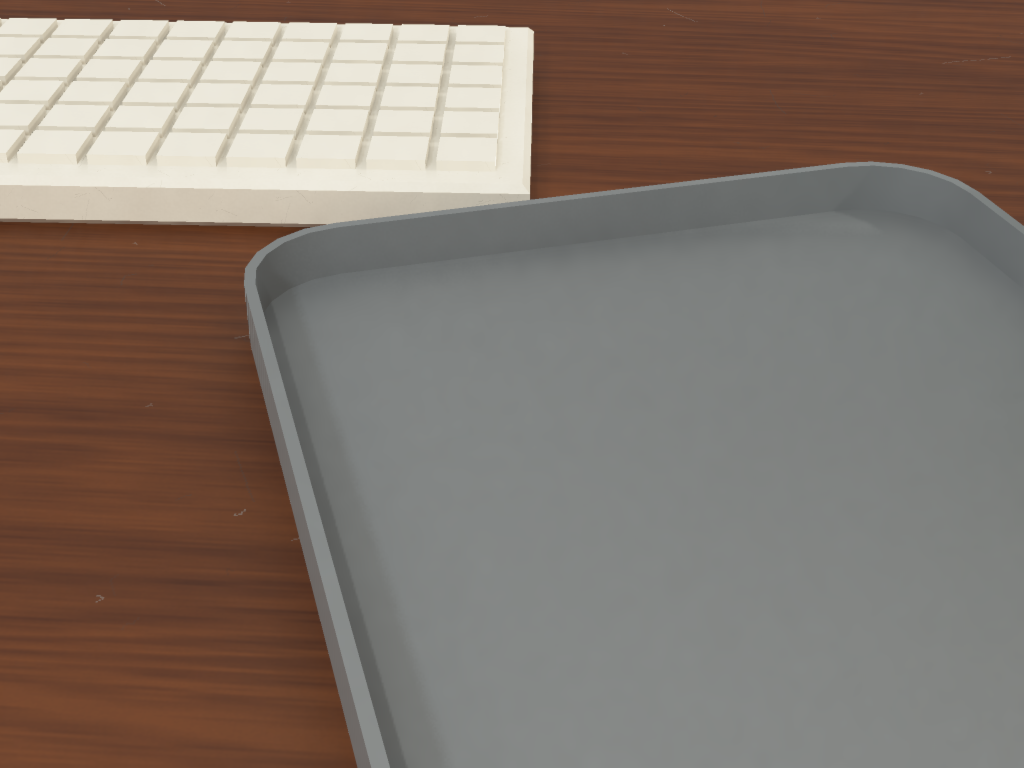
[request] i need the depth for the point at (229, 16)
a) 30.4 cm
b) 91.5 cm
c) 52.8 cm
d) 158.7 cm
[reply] c
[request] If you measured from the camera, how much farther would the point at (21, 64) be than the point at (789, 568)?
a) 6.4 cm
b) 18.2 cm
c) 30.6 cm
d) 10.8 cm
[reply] b
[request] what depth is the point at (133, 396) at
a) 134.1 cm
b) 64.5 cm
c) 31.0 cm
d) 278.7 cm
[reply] c
